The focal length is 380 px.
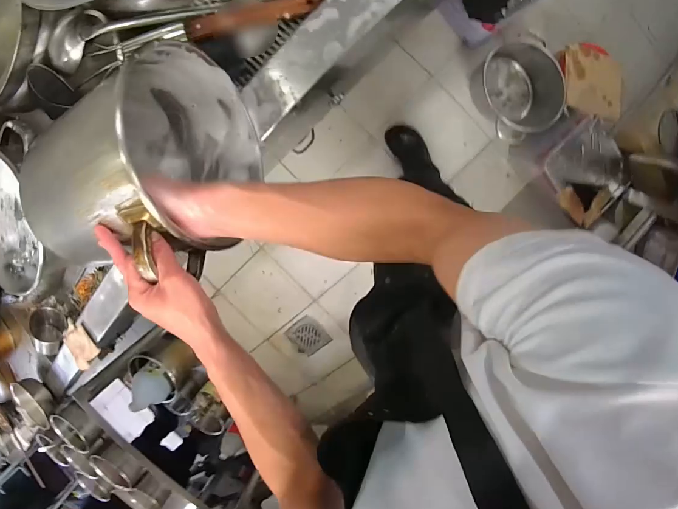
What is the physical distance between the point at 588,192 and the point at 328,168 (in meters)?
0.84

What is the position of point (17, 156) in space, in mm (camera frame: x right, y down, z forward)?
(-494, -146, 411)

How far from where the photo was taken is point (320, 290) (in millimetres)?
1500

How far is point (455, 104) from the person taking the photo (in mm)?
1184

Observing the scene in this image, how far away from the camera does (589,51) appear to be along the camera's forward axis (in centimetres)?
79.3

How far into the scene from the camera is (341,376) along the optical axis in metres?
1.61

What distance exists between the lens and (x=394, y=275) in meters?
0.57

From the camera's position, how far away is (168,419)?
196.6 cm

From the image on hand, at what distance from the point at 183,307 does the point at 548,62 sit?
3.701 ft

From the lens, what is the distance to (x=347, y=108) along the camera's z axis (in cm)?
117.4

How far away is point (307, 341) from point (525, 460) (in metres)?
1.47

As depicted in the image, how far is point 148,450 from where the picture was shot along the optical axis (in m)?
1.67

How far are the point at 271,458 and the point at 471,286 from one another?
0.935 ft

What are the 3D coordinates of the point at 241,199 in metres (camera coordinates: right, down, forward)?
(-0.093, -0.053, 0.347)

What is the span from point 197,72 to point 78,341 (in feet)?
2.36

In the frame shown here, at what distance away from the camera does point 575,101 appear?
0.87 metres

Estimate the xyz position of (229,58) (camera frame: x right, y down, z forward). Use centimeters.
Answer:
(-17.0, -31.7, 53.1)
